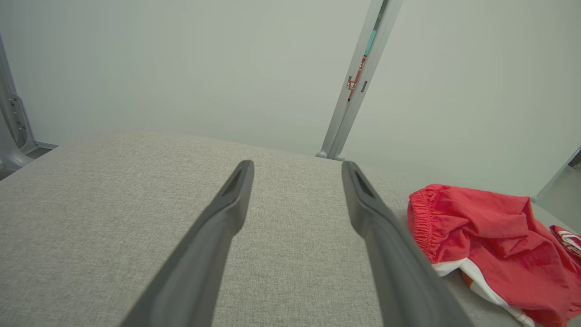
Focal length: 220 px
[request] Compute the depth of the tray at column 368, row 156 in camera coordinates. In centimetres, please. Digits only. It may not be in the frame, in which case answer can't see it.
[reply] can't see it
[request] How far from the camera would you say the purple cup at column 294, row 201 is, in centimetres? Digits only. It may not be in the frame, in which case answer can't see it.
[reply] can't see it
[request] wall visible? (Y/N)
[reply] Y
